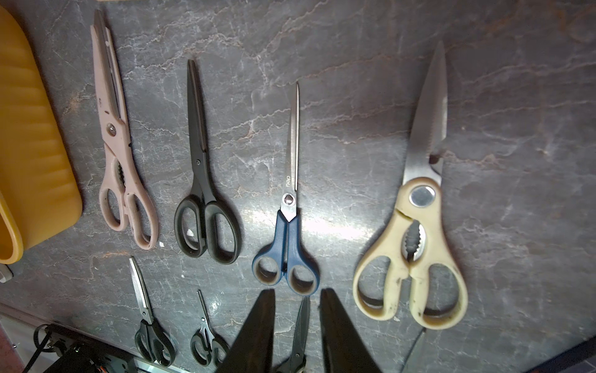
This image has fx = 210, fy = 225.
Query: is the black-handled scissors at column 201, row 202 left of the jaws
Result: Yep
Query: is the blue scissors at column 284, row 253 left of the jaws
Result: Yep
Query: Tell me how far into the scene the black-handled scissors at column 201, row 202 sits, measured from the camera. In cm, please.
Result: 20.2 centimetres
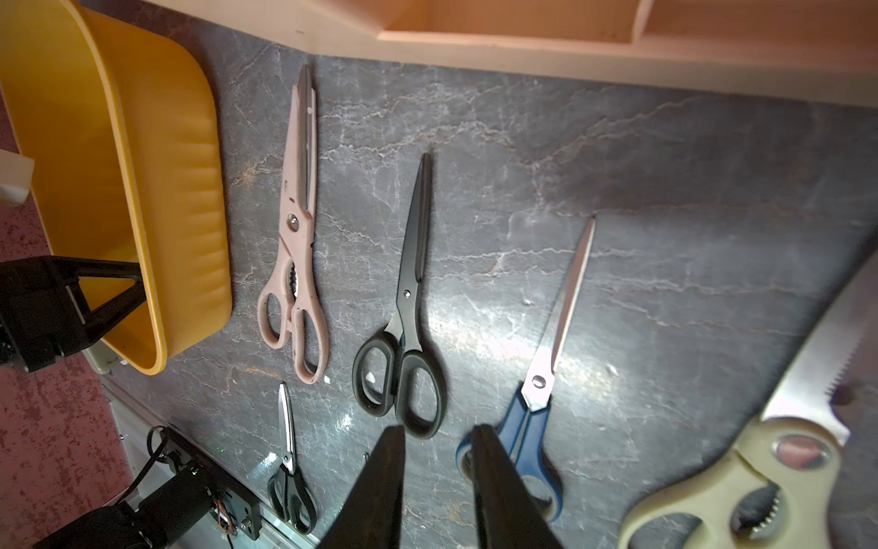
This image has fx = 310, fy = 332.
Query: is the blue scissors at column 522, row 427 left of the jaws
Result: Nope
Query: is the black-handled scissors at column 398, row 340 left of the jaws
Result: Yep
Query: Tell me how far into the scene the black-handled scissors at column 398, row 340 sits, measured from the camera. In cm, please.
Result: 20.3 centimetres
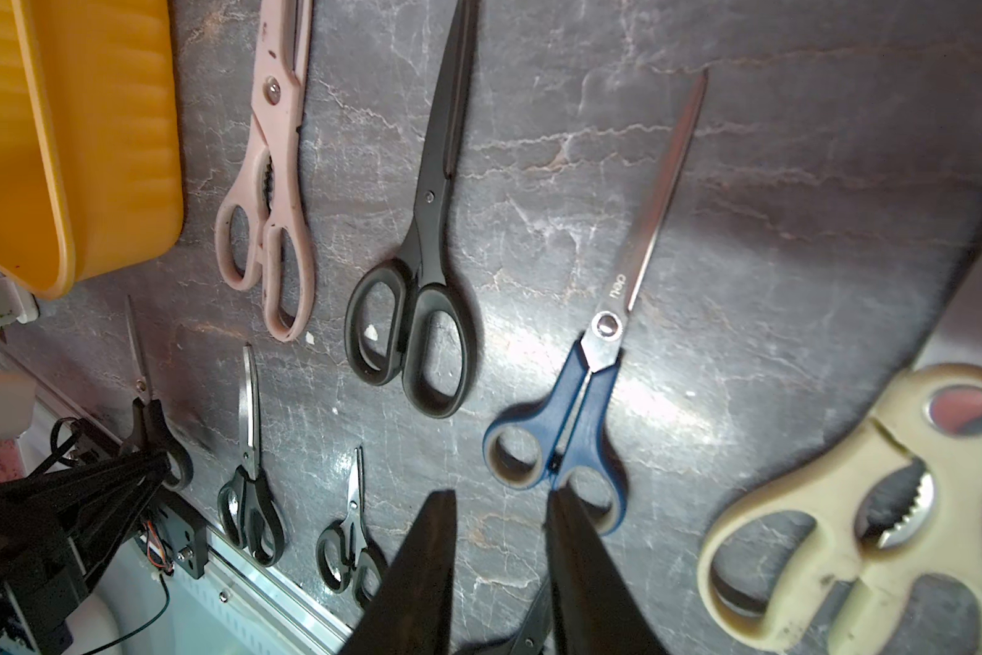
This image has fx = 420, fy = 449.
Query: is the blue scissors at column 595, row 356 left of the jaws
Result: Nope
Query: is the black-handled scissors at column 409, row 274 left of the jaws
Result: Yep
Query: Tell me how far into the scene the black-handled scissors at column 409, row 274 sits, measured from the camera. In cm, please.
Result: 19.1 centimetres
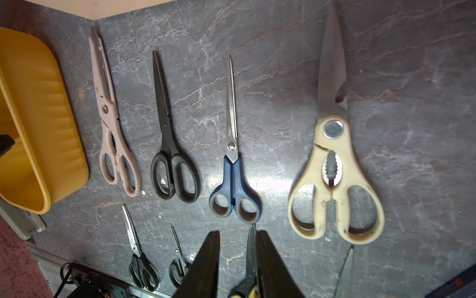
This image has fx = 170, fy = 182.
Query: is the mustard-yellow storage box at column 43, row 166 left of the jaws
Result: Yep
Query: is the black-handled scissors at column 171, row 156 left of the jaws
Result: Yep
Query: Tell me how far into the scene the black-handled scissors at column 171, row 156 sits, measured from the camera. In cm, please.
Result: 21.5 centimetres
